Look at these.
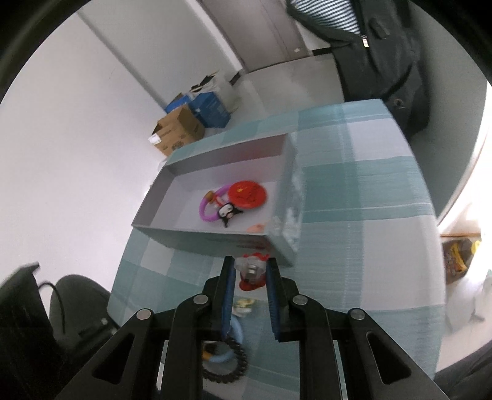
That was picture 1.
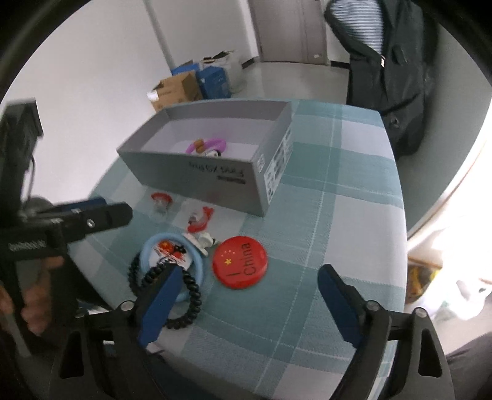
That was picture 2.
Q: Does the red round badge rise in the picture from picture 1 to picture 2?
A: no
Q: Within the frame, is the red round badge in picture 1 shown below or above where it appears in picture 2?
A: above
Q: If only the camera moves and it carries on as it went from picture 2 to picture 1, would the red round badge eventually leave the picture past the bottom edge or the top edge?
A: the top edge
